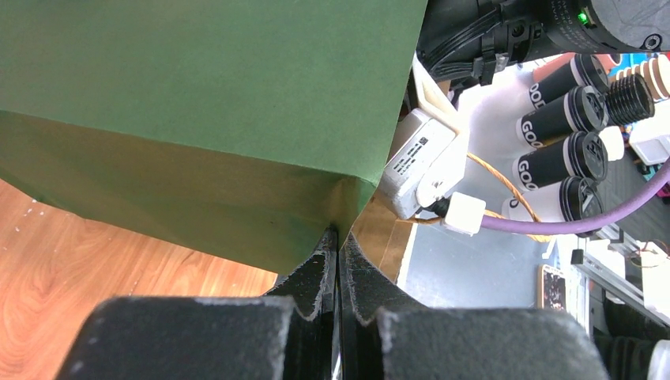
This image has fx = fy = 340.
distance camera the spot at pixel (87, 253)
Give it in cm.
27.5
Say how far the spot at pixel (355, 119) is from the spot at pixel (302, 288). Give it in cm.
4.9
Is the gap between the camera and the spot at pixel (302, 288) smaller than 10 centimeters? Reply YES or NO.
YES.
